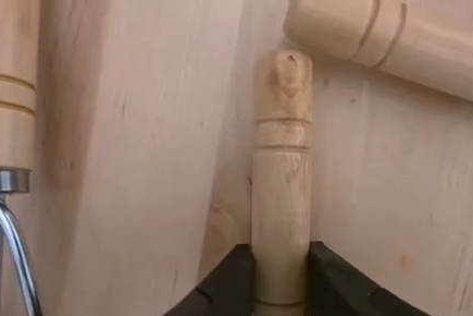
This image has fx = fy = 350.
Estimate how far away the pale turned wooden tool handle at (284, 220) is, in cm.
9.7
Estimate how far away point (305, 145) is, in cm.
9.5
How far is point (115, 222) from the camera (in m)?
0.112
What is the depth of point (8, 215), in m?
0.093
